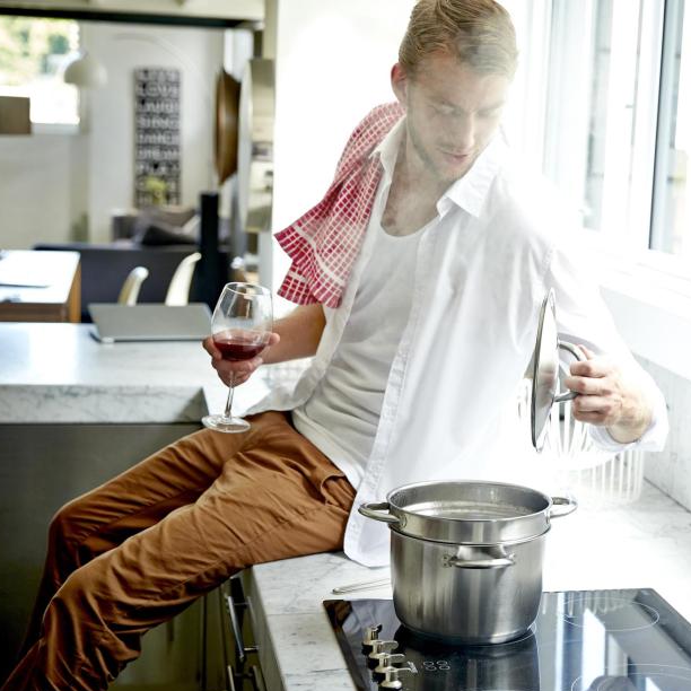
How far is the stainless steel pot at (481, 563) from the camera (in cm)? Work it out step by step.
Opposite edges: (359, 508), (576, 508)
True size ≈ 27.1 cm
Apparent size = 576 - 359 = 217 px
Focal length ≈ 1150 px
Depth = focal length * true size / apparent size = 1150 * 27.1 / 217 = 143.6 cm
